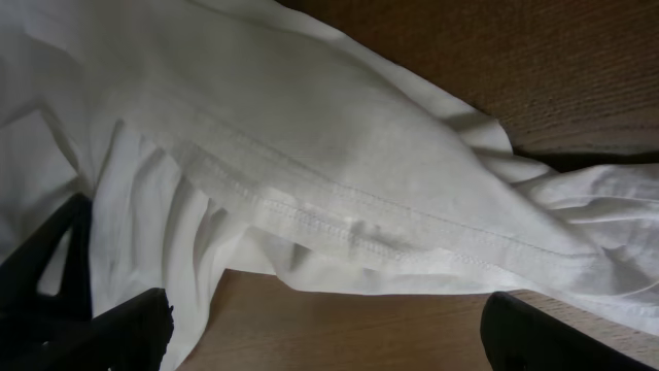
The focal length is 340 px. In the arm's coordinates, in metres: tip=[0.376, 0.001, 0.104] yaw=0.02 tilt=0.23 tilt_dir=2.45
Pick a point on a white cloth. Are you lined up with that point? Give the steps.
White cloth: at (316, 173)
Going straight down, the gripper lands at: (356, 207)
Error right in the picture ≈ -0.021 m
Error up in the picture ≈ 0.017 m
Picture right, in the arm's axes = (cos(yaw), sin(yaw)) = (cos(0.02), sin(0.02)) = (1.000, 0.020)
Picture up, in the arm's axes = (-sin(yaw), cos(yaw)) = (-0.020, 1.000)
Move = error right × picture right + error up × picture up = -0.021 × (1.000, 0.020) + 0.017 × (-0.020, 1.000) = (-0.021, 0.017) m
Target = tip + move = (0.376, 0.001) + (-0.021, 0.017) = (0.355, 0.018) m
Distance to move = √((-0.021)² + 0.017²) = 0.027 m
Lined up (within 0.02 m)? 0.027 ≥ 0.02, so no
